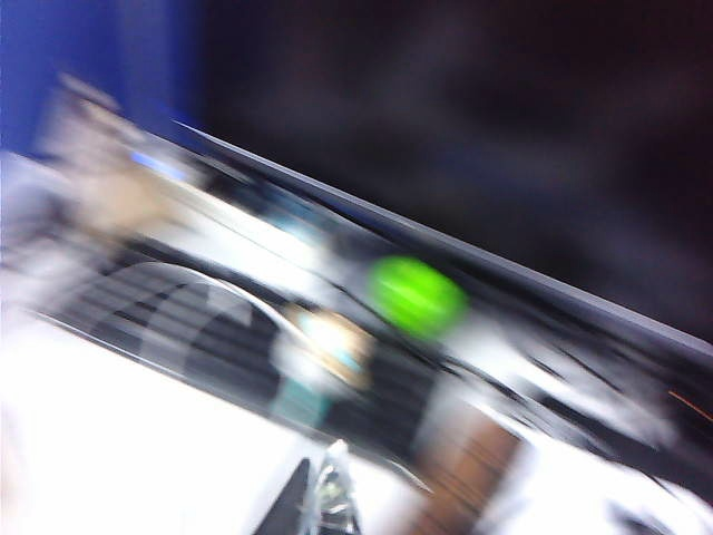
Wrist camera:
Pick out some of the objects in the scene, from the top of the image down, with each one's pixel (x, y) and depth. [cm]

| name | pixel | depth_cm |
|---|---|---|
| black monitor | [566, 142] | 40.4 |
| bright green ball | [411, 294] | 53.5 |

